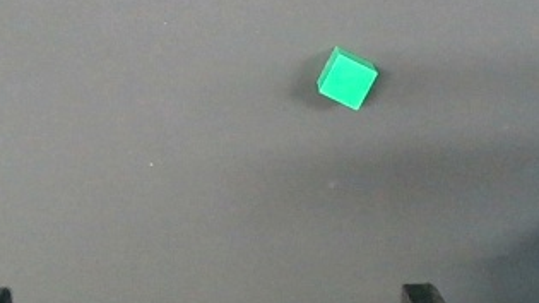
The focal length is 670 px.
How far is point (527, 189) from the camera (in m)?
0.581
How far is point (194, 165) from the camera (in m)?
0.586
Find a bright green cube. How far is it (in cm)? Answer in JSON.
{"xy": [346, 79], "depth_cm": 52.4}
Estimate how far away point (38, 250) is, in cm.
60.9
